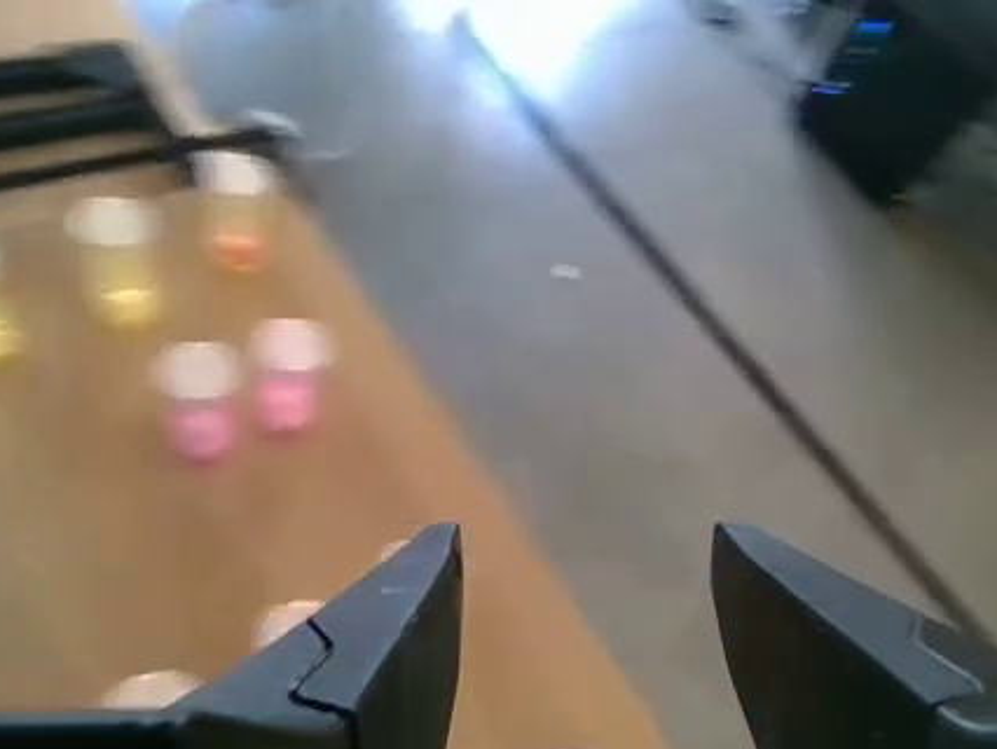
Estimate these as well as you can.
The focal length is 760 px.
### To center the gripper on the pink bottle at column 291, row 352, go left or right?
left

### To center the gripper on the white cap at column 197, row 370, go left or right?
left

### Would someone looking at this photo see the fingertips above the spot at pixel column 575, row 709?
yes

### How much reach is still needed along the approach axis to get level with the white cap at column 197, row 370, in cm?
approx. 18.4 centimetres

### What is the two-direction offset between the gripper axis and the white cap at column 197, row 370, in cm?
left 13.8 centimetres, down 2.9 centimetres

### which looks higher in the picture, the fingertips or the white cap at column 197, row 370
the white cap at column 197, row 370

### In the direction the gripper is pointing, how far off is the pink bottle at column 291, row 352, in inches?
approx. 8.0 inches

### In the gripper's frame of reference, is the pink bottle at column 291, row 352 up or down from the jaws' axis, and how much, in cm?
down 2.7 centimetres

